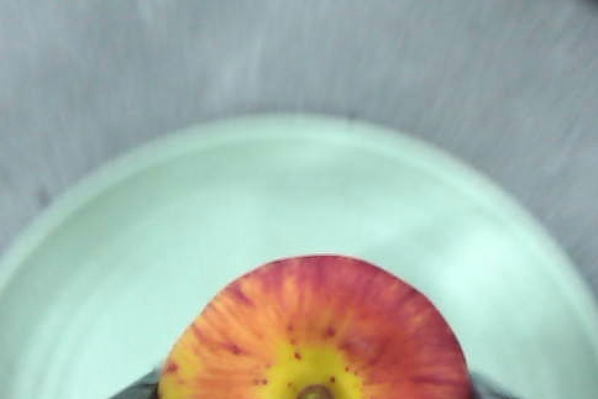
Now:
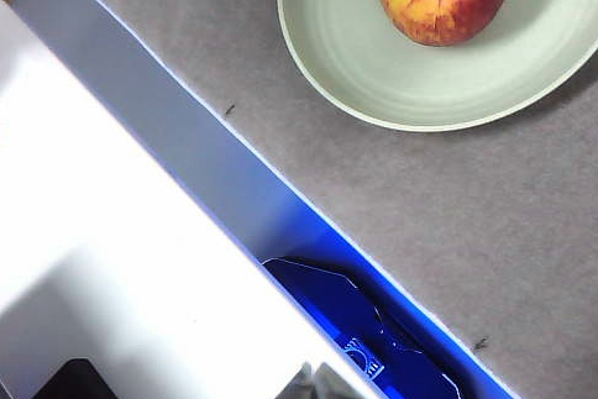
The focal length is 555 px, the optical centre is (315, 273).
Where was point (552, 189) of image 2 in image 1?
out of view
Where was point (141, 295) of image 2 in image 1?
out of view
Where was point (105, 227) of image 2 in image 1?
out of view
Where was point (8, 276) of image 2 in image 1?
out of view
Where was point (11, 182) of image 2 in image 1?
out of view
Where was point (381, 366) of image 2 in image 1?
out of view
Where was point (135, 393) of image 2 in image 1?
out of view
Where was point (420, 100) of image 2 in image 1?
out of view
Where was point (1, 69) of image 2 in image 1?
out of view
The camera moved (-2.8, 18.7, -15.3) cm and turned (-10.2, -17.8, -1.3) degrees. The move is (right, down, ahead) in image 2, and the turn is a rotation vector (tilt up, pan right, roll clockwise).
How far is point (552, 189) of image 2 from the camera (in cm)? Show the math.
In image 1: out of view, so can't triangulate
Depth: about 30.8 cm
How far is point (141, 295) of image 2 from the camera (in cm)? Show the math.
In image 1: out of view, so can't triangulate
Depth: about 37.0 cm
